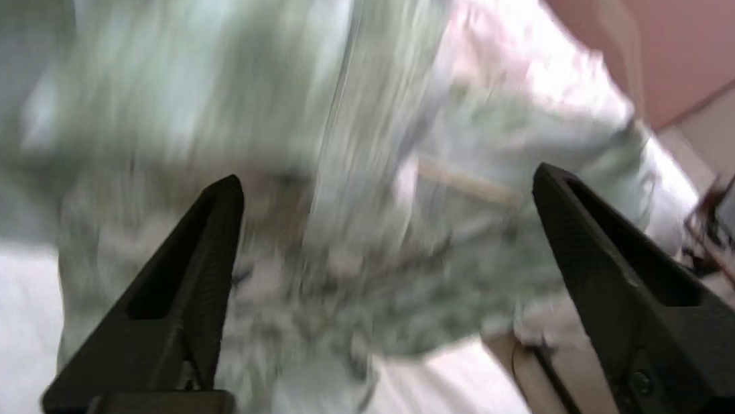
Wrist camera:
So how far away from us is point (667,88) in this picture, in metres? 2.541 m
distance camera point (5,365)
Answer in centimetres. 44.9 cm
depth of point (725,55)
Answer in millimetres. 2336 mm
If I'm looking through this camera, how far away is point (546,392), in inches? 61.4 in
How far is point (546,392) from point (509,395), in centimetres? 93.1 cm
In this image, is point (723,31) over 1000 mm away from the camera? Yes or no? yes
